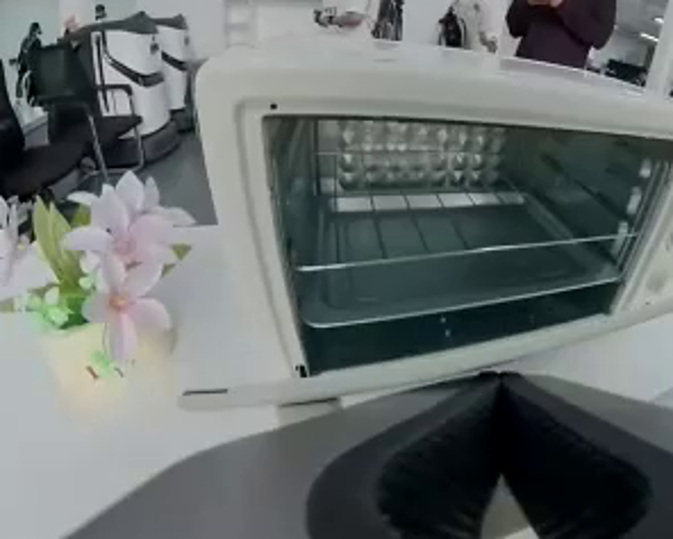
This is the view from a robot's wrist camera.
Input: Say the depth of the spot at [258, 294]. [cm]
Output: Approximately 21.5 centimeters.
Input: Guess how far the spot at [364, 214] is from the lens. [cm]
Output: It's roughly 40.4 centimeters from the lens.
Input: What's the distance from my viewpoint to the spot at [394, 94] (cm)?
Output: 14.6 centimeters from the camera.
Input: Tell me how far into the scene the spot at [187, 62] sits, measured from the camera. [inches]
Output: The camera is 117.8 inches from the spot at [187, 62].
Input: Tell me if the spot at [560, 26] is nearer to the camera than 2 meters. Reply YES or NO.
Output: YES.
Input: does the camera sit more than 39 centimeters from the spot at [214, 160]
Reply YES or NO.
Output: NO.
